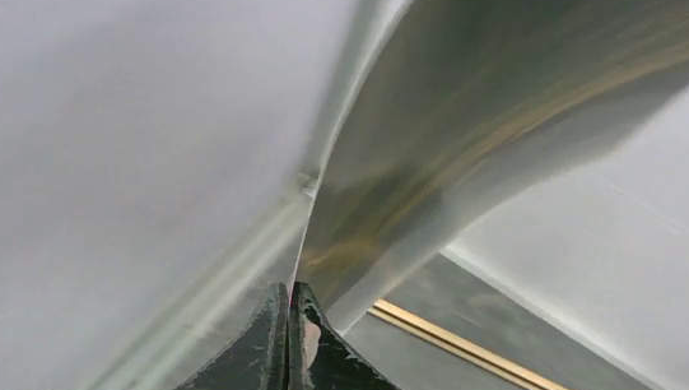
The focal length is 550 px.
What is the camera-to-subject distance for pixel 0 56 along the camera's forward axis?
287 mm

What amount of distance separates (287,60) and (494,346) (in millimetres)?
493

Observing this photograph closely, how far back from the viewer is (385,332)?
0.764 meters

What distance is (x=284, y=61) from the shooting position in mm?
641

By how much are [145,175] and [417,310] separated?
46.1cm

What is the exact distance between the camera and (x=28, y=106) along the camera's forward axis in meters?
0.324

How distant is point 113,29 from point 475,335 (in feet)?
2.112

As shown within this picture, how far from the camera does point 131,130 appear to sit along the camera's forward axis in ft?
1.439

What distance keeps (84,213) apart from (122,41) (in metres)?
0.155

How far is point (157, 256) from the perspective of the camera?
0.623 metres

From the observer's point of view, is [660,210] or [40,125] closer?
[40,125]

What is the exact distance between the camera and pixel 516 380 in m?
0.772

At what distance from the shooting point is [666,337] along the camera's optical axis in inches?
32.51

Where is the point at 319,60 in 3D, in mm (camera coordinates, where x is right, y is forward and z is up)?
(-35, 736, 176)

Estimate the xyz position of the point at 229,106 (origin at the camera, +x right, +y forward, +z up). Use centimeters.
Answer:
(-12.1, 57.6, 9.2)

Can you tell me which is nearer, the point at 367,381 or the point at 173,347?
the point at 367,381

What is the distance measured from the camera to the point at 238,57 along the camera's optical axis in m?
0.534

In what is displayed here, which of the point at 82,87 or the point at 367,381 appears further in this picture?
the point at 82,87

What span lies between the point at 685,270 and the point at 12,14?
2.656ft

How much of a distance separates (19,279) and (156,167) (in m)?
0.155

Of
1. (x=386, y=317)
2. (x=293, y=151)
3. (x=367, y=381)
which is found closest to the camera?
(x=367, y=381)

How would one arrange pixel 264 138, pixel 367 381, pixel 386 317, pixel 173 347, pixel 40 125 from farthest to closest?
1. pixel 386 317
2. pixel 264 138
3. pixel 173 347
4. pixel 40 125
5. pixel 367 381

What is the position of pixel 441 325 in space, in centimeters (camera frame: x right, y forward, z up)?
(13.8, 79.9, -18.9)
